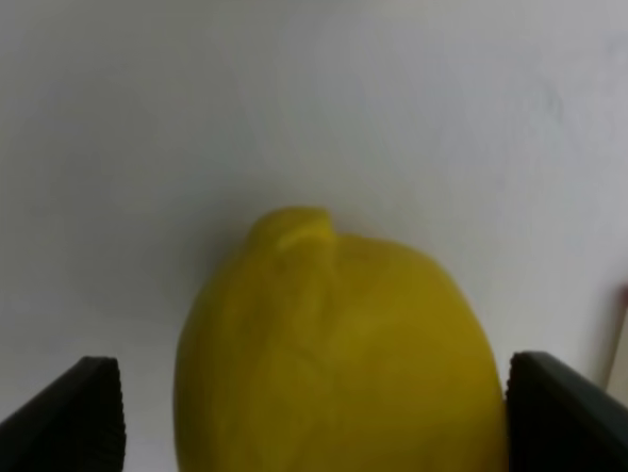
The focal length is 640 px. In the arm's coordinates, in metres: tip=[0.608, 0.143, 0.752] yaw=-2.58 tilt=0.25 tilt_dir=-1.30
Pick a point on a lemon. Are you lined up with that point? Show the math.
Lemon: pixel (341, 356)
Going straight down, the gripper lands at: (310, 377)
Error right in the image ≈ 0.002 m
Error up in the image ≈ 0.016 m
Image right, in the arm's axes = (cos(yaw), sin(yaw)) = (cos(-2.58), sin(-2.58)) = (-0.846, -0.533)
Image up, in the arm's axes = (-sin(yaw), cos(yaw)) = (0.533, -0.846)
Move = error right × image right + error up × image up = 0.002 × (-0.846, -0.533) + 0.016 × (0.533, -0.846) = (0.007, -0.015) m
Goal = tip + move = (0.608, 0.143) + (0.007, -0.015) = (0.615, 0.128) m
Distance to move = √(0.007² + (-0.015)²) = 0.017 m
Lined up (within 0.02 m)? 0.017 < 0.02, so yes
